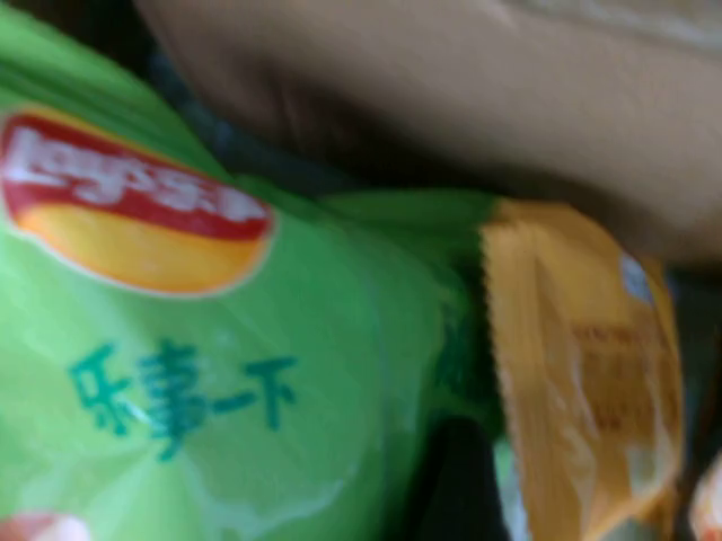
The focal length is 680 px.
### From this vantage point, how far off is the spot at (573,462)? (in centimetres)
12cm

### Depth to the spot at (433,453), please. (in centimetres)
11cm

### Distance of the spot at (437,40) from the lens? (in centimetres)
13cm

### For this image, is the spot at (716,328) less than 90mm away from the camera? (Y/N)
N

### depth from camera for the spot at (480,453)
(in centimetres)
10cm

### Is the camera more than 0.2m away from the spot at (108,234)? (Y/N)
N

